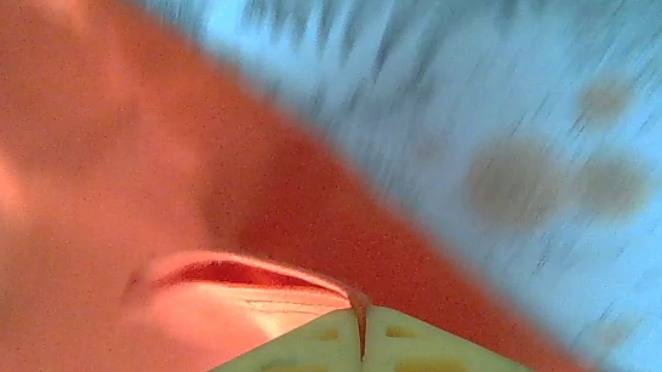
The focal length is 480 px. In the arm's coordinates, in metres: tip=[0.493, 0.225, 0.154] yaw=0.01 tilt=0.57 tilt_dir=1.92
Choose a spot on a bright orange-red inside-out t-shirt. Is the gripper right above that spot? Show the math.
Bright orange-red inside-out t-shirt: at (85, 166)
Going straight down, the gripper lands at: (417, 253)
Error right in the picture: about -0.180 m
Error up in the picture: about 0.046 m
Picture right, in the arm's axes = (cos(yaw), sin(yaw)) = (cos(0.01), sin(0.01)) = (1.000, 0.010)
Picture up, in the arm's axes = (-sin(yaw), cos(yaw)) = (-0.010, 1.000)
Move = error right * picture right + error up * picture up = -0.180 * (1.000, 0.010) + 0.046 * (-0.010, 1.000) = (-0.180, 0.044) m
Target = tip + move = (0.493, 0.225) + (-0.180, 0.044) = (0.313, 0.269) m
Distance to move = sqrt((-0.180)^2 + 0.044^2) = 0.185 m
Lined up (within 0.02 m)? 0.185 >= 0.02, so no
